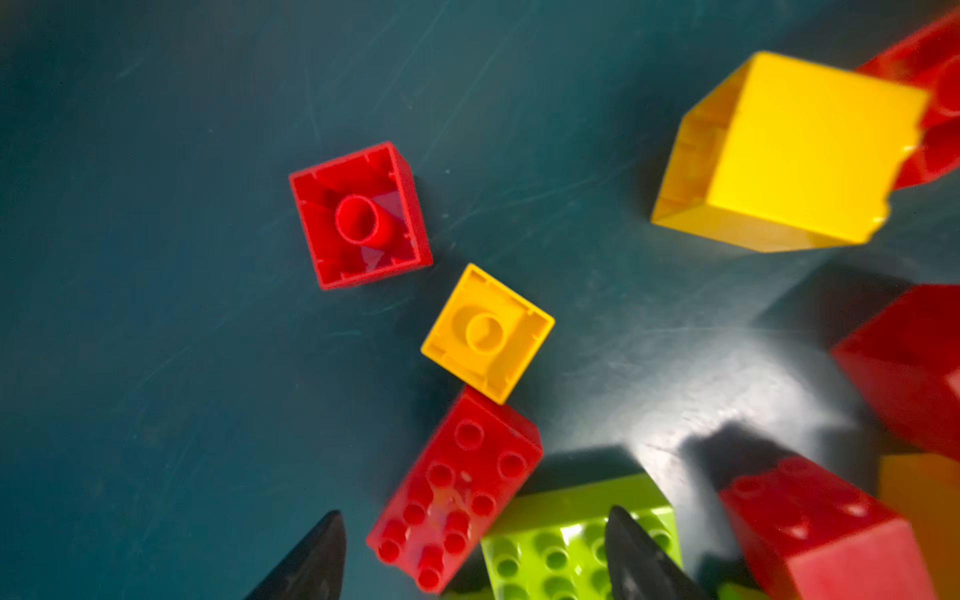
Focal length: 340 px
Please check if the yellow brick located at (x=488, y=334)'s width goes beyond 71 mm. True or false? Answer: False
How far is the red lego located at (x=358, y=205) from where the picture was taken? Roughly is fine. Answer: 98 mm
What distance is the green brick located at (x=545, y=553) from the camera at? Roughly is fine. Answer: 114 mm
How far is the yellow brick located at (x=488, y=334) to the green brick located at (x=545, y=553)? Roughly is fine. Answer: 72 mm
